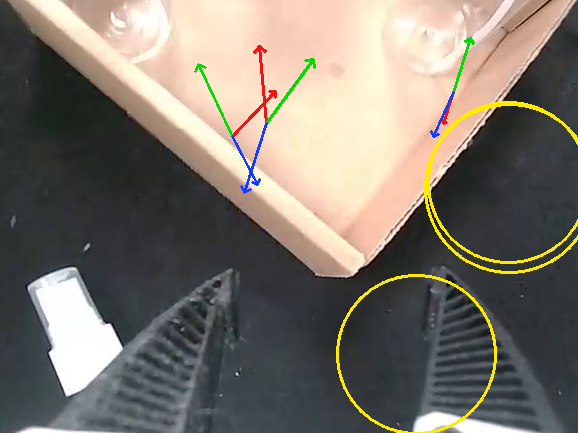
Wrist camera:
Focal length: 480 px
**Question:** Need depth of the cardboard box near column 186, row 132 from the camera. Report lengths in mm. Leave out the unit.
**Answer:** 142

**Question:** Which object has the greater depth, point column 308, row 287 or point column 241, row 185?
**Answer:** point column 308, row 287

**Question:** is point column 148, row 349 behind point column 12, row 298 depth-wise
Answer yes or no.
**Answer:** no

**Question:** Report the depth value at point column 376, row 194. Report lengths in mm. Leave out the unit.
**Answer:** 201

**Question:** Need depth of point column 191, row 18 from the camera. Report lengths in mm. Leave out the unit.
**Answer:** 201

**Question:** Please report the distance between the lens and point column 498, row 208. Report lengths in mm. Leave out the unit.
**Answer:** 215

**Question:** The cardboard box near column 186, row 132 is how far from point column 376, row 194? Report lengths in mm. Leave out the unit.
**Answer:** 91

